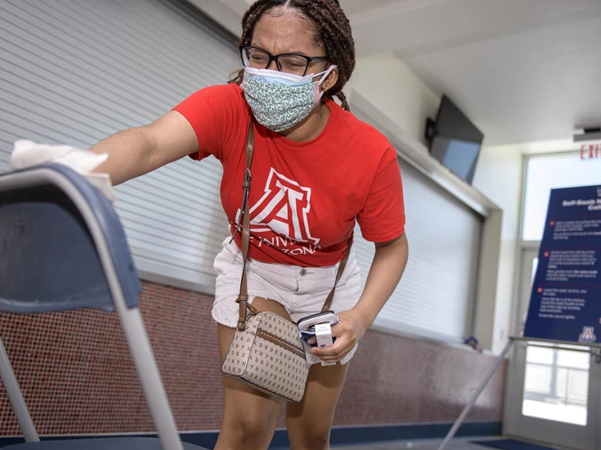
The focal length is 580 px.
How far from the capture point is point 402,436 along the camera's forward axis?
193 inches

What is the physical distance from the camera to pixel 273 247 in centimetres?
141

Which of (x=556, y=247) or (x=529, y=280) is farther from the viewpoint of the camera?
(x=529, y=280)

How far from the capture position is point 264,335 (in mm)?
1223

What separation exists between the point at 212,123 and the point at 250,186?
6.6 inches

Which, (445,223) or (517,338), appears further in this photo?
(445,223)

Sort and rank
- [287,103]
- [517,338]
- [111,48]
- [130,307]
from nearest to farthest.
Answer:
[130,307]
[287,103]
[111,48]
[517,338]

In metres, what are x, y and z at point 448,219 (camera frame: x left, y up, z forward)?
(-1.58, 0.05, 6.19)

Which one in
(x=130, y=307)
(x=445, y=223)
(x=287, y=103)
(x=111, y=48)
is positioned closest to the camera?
(x=130, y=307)

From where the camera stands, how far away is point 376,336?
4.46m

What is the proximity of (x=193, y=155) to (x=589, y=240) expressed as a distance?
9.92 feet

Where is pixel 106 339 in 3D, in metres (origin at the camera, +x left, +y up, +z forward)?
(0.87, -0.52, 2.64)

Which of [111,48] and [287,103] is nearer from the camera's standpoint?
[287,103]

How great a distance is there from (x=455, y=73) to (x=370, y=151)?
370 centimetres

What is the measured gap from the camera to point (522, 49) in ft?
13.7

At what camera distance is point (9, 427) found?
232 centimetres

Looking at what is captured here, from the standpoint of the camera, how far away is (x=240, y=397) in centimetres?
133

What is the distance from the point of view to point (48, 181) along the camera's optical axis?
2.08 ft

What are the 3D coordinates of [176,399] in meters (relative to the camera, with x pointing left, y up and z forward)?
(0.62, -0.88, 2.94)

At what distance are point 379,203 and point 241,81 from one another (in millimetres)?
437

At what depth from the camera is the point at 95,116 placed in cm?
280

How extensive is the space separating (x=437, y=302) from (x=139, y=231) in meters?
3.84

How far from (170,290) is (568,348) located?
11.9 feet
